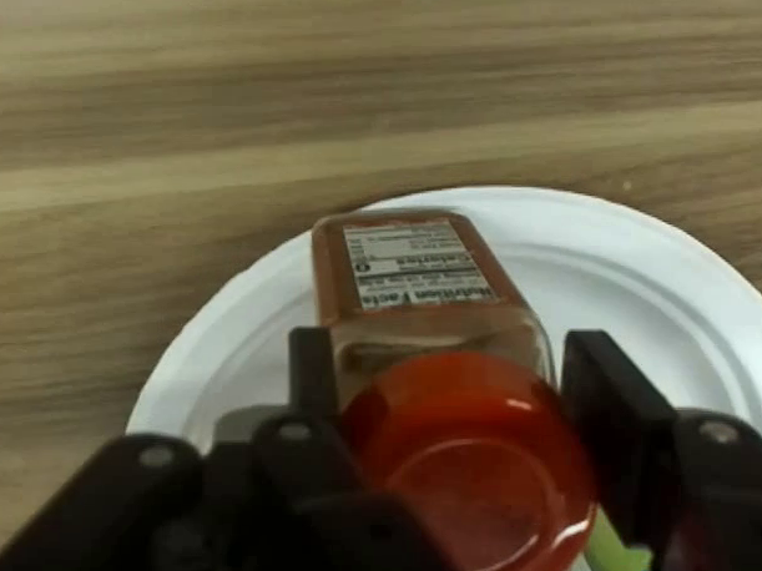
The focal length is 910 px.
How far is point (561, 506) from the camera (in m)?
0.153
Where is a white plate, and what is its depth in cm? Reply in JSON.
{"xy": [611, 272], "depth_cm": 26.1}
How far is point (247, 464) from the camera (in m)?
0.125
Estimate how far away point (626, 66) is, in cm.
25.1
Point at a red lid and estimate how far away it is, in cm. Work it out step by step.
Location: (457, 431)
Edge pixels: (393, 366), (579, 552)
Span in the image = √((579 − 393)² + (552 − 366)²) = 263 px
True span ≈ 4.4 cm
Depth = focal length × true span / span in the image = 910 × 4.4 / 263 = 15.2 cm
